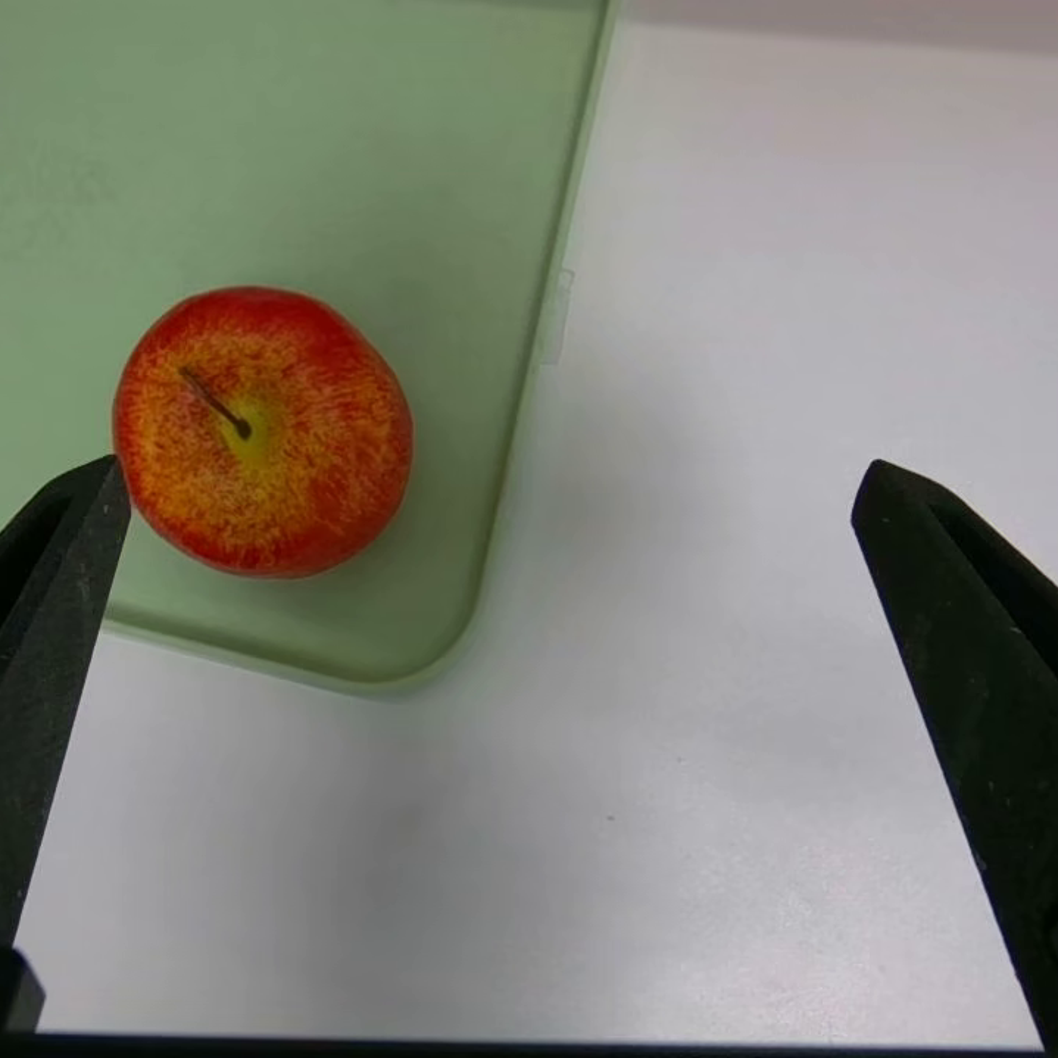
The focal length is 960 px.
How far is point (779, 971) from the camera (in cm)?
25.9
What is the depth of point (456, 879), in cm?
28.0
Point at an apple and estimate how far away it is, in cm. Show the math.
Position in the image: (262, 412)
Endpoints: (112, 424), (412, 439)
Apparent size = √((412 − 112)² + (439 − 424)²) = 300 px
Actual size ≈ 7.7 cm
Distance from the camera = focal length × actual size ÷ apparent size = 960 × 7.7 ÷ 300 = 24.6 cm
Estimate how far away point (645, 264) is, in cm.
29.3
